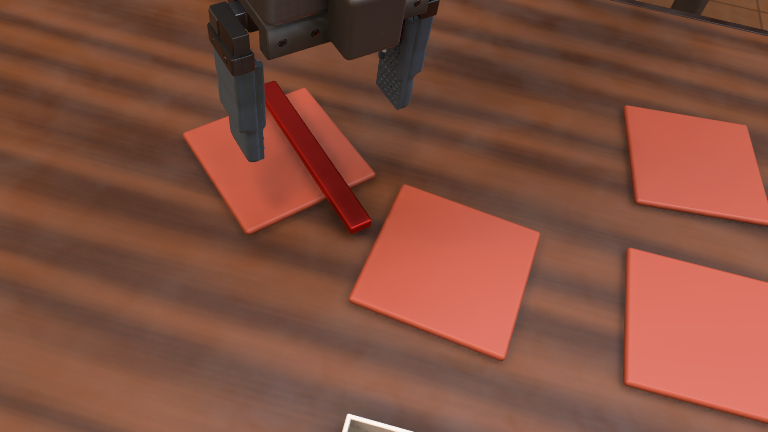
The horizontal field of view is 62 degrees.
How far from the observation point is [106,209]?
1.498ft

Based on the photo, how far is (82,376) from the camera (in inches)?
15.19

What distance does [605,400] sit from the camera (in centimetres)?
40.9

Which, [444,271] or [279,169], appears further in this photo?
[279,169]

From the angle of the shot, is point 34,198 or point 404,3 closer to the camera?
point 404,3

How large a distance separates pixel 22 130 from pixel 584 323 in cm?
43.9

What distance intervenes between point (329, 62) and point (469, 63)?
5.01 inches

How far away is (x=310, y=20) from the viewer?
31.0 centimetres

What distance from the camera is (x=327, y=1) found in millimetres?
306

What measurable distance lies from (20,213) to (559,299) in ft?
1.248

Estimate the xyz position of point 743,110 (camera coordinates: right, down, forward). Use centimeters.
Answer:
(32.6, -9.6, 58.4)

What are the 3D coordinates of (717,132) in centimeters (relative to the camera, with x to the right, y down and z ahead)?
(28.8, -7.2, 55.5)

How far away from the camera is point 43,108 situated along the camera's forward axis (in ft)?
1.660

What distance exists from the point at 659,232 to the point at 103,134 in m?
0.434

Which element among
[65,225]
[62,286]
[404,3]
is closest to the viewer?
[404,3]

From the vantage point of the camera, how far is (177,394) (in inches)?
15.15

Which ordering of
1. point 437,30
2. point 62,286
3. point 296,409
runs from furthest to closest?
point 437,30, point 62,286, point 296,409

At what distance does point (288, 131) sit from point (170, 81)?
0.396 ft

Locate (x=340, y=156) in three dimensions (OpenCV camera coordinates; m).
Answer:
(-0.034, -0.046, 0.498)

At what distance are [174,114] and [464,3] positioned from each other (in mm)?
305

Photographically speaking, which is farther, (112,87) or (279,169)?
(112,87)

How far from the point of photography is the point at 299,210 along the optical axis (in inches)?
18.39

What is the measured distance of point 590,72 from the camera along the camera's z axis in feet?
1.951
